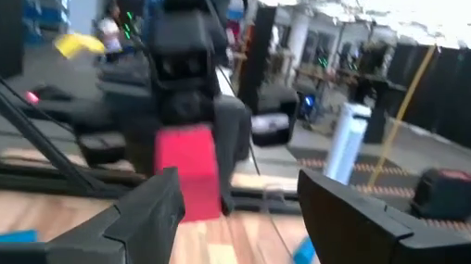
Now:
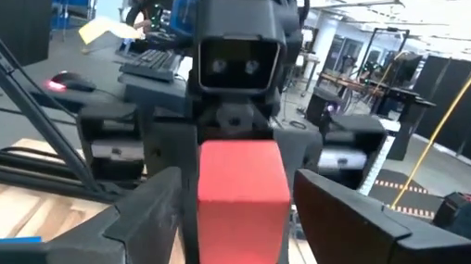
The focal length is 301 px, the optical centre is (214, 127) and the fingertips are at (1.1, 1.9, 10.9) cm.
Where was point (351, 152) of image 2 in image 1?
[278, 117]
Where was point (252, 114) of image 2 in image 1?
[199, 101]
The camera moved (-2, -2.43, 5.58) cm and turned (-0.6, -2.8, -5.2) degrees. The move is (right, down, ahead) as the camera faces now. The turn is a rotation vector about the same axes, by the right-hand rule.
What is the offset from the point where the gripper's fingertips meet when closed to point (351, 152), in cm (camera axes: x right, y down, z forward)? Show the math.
In image 1: (278, 117)
Lens distortion: small
Corrected for the turn = (278, 117) rotated by (0.6, 2.8, 5.2) degrees = (294, 120)
Shift in x = 294 - 351 = -57 px
Pixels from centre = 294 - 214 = 80 px
Depth = (focal length * move right - pixels from centre * move ahead) / shift = (301 * (-2) - 80 * 5.58) / (-57) = (-602 - 446.4) / (-57) = -1048.4 / (-57) = 18.4 cm
Right of the camera = (x - centre x) * depth / focal length = (351 - 214) * 18.4 / 301 = 8.4 cm
Down from the camera = (y - centre y) * depth / focal length = (152 - 127) * 18.4 / 301 = 1.5 cm
Offset = (right, down, depth) - fingertips = (8.4, 1.5, 18.4) - (1.1, 1.9, 10.9) = (7.3, -0.4, 7.5) cm
Would closing now pinch that exact spot? no
